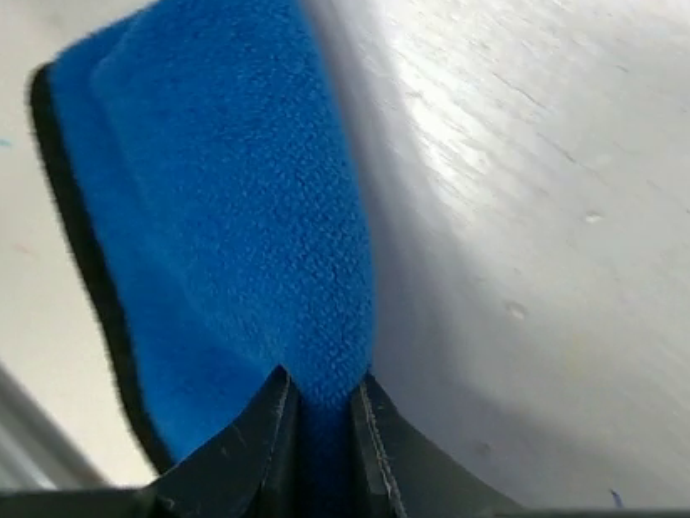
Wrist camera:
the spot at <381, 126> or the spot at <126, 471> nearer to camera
spot at <381, 126>

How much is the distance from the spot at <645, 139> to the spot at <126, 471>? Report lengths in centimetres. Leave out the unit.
19.3

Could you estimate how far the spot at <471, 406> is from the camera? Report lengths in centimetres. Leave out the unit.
15.3

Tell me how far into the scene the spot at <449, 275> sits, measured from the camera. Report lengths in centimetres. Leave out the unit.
14.9

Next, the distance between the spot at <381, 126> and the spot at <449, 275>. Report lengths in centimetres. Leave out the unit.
3.7

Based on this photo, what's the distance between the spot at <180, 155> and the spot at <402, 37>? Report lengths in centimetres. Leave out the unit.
5.5

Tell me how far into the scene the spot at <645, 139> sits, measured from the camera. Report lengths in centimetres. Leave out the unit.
12.4

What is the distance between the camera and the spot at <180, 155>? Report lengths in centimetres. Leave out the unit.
14.9

